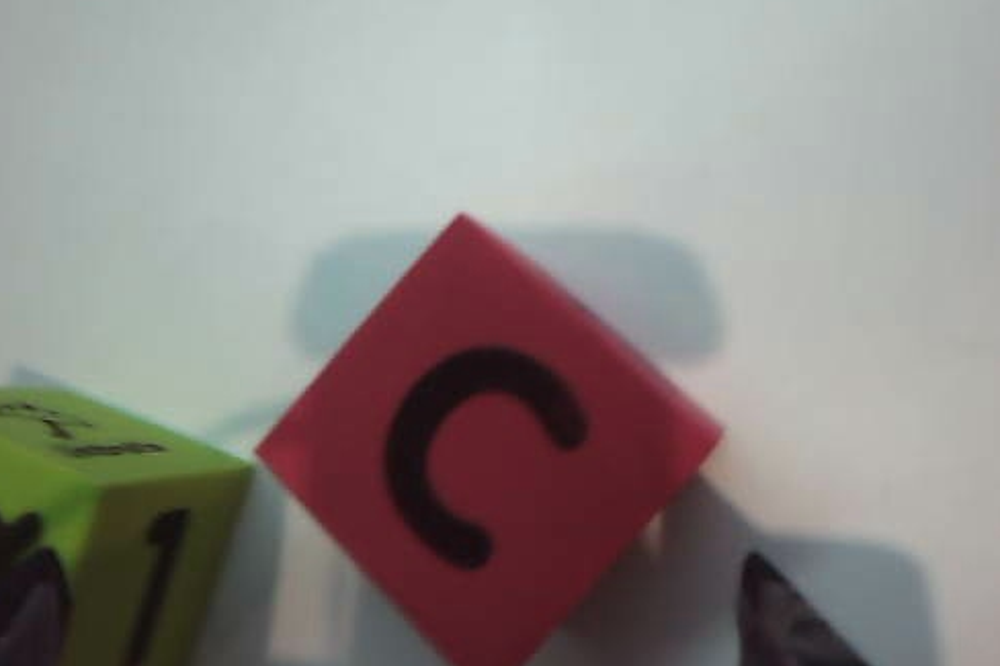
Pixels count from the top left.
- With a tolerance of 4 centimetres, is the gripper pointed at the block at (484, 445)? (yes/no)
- yes
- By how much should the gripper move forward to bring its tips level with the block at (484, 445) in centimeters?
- 3.6 centimetres
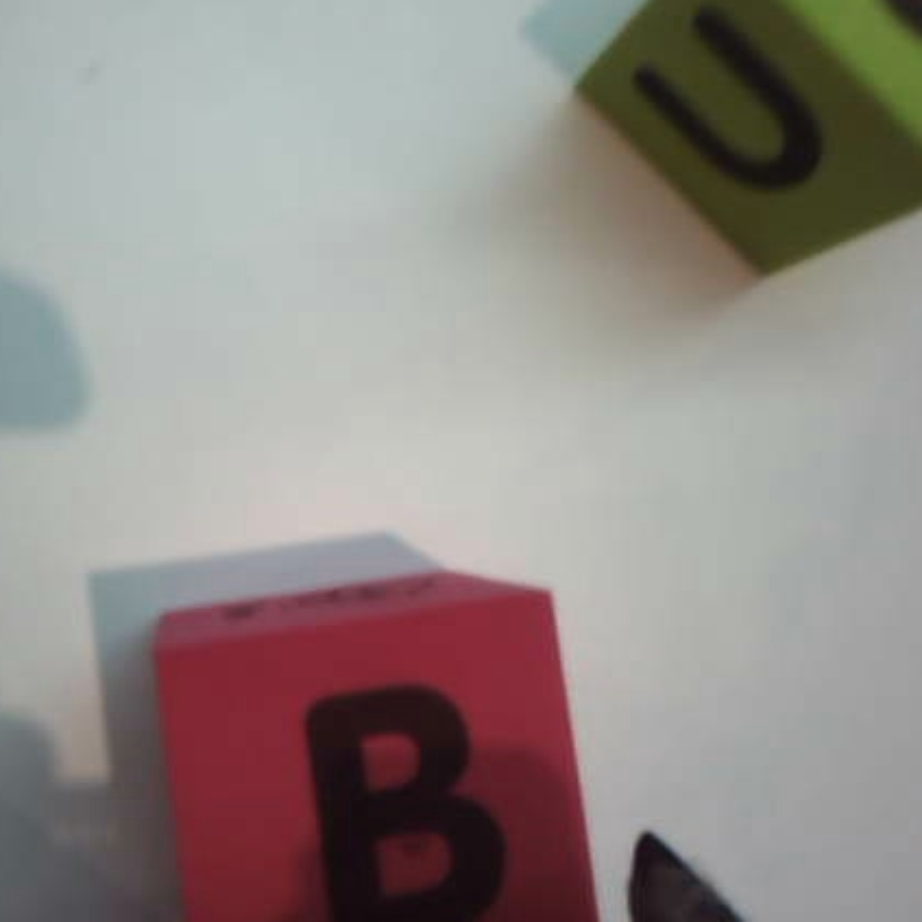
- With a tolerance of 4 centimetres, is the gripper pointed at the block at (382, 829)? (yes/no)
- yes
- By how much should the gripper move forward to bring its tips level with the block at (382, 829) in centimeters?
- 1.9 centimetres
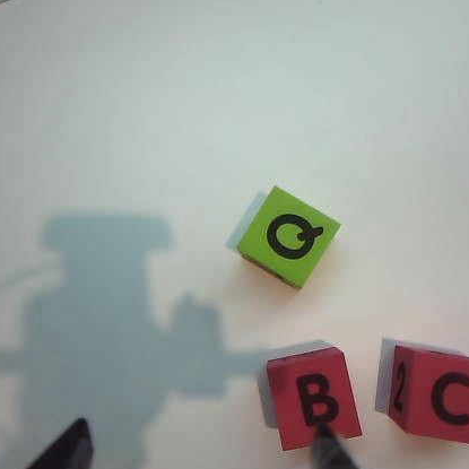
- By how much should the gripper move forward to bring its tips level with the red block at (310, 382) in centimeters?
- 17.4 centimetres
